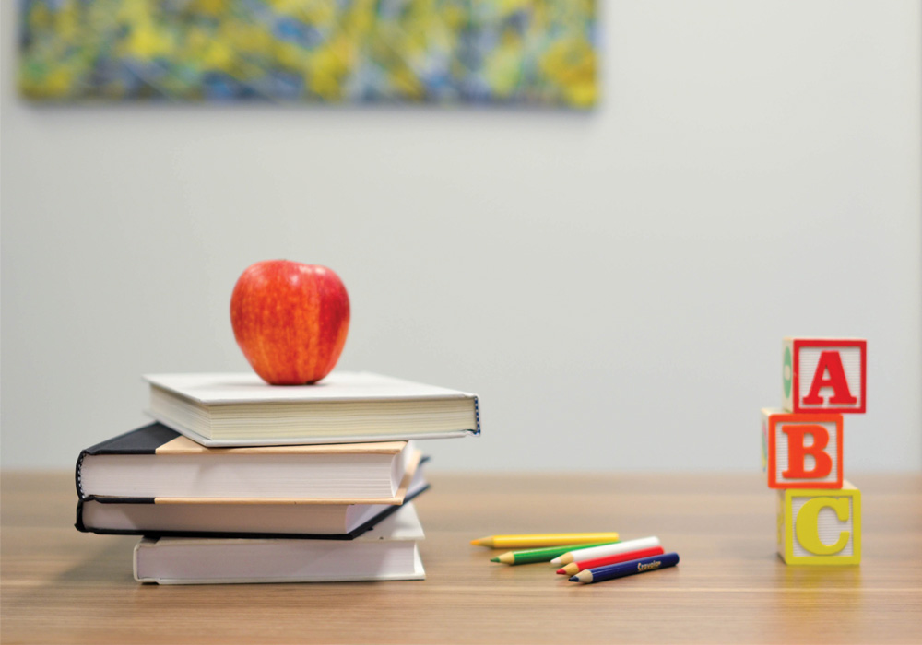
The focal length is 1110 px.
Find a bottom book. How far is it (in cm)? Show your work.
Position in the image: (284, 558)
Opposite edges: (135, 567), (417, 550)
Apparent size = √((417 − 135)² + (567 − 550)²) = 283 px
Physical size ≈ 16.2 cm
Distance from the camera = focal length × physical size / apparent size = 1110 × 16.2 / 283 = 63.5 cm
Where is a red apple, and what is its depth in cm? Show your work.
Position in the image: (289, 320)
Opposite edges: (269, 260), (311, 382)
Apparent size = √((311 − 269)² + (382 − 260)²) = 129 px
Physical size ≈ 8.8 cm
Distance from the camera = focal length × physical size / apparent size = 1110 × 8.8 / 129 = 75.7 cm
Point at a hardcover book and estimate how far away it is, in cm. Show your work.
Position in the image: (236, 519)
Opposite edges: (76, 524), (427, 488)
Apparent size = √((427 − 76)² + (524 − 488)²) = 353 px
Physical size ≈ 20.3 cm
Distance from the camera = focal length × physical size / apparent size = 1110 × 20.3 / 353 = 63.8 cm
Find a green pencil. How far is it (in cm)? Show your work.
Position in the image: (541, 554)
Opposite edges: (490, 561), (620, 541)
Apparent size = √((620 − 490)² + (561 − 541)²) = 132 px
Physical size ≈ 7.9 cm
Distance from the camera = focal length × physical size / apparent size = 1110 × 7.9 / 132 = 66.4 cm
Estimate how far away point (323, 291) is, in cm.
75.9
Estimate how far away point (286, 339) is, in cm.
74.7
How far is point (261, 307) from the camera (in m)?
0.75
